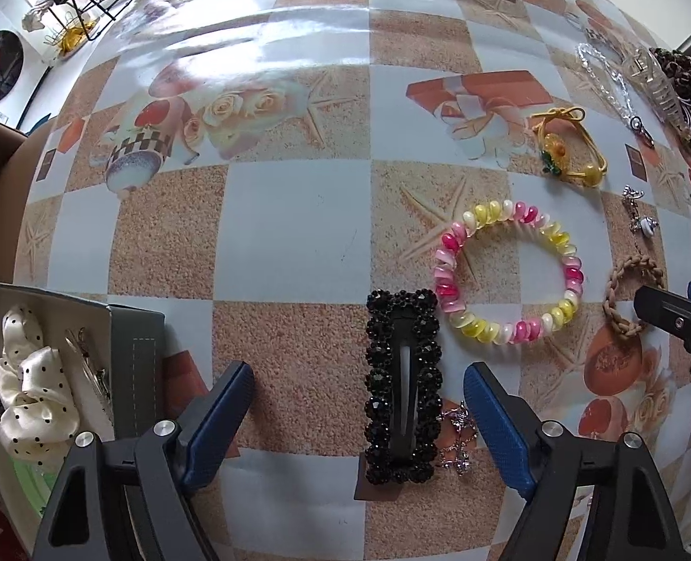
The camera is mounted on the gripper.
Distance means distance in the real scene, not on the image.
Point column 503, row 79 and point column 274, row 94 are 12.9 cm apart.
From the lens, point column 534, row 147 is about 12.7 cm away.
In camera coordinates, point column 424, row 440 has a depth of 10.4 cm.
